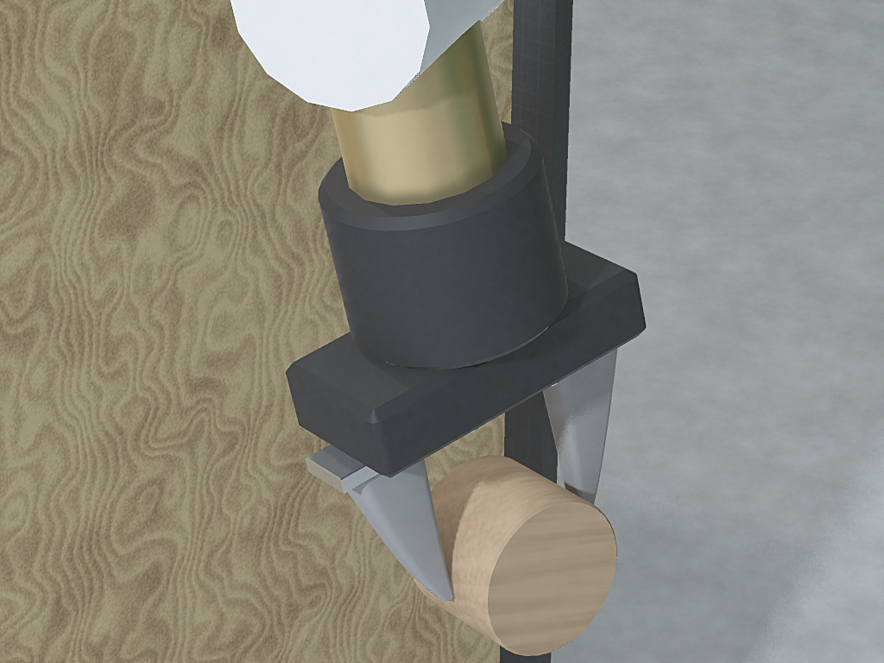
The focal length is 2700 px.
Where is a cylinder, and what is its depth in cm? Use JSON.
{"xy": [521, 554], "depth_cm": 89.6}
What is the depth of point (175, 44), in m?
1.17
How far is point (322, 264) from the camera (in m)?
1.32
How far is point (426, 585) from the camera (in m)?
0.90
